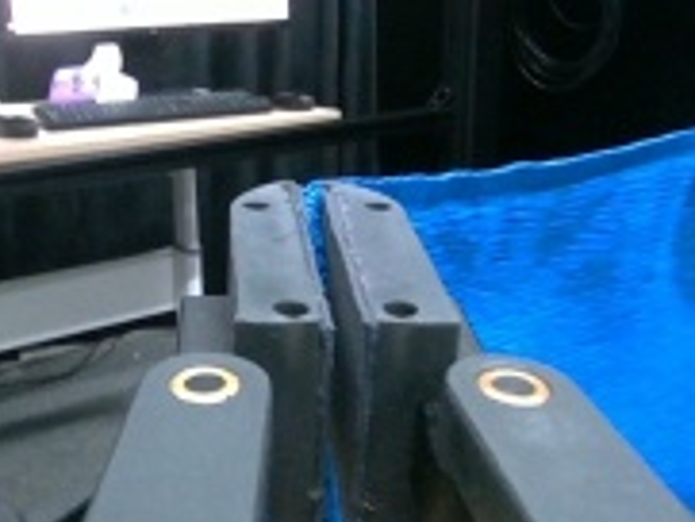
Please tell me the depth of point [28, 297] as seen from the camera. Measure in m. -> 1.72 metres
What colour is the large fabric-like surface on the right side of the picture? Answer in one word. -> Blue
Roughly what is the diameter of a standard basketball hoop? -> About 46 cm (18 inches)
In this picture, how far from the camera is the point @ [28, 151] (m)? -> 1.19 metres
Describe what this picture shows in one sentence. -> A dark grey robotic gripper with its jaws nearly closed is seen in front of a bright blue surface, with a keyboard and a monitor on a table in the background.
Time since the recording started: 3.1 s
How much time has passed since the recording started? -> 3.1 seconds have passed since the recording started.
Find the depth of point [531, 117]. Measure in m. -> 1.65 metres
